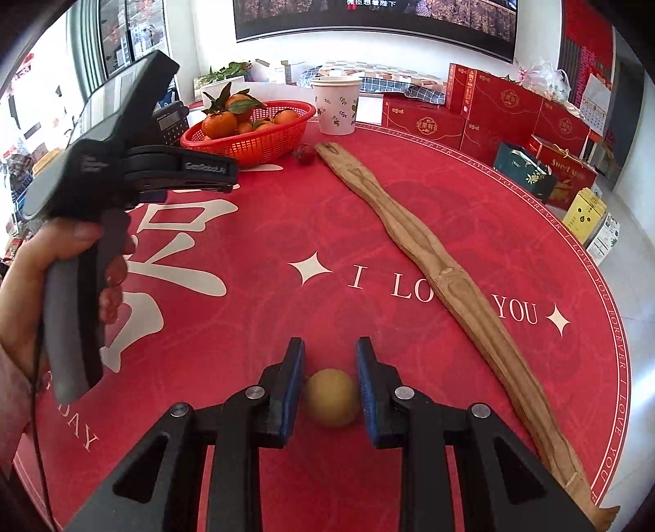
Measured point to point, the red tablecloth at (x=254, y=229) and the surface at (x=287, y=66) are 68.1 in apart.
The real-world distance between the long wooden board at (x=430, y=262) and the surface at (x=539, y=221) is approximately 7.2 in.
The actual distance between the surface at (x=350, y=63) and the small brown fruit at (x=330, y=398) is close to 71.4 in.
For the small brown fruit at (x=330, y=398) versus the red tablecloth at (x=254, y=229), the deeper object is the red tablecloth.
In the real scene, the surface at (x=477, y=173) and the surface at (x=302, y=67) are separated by 66.2 in, point to point.
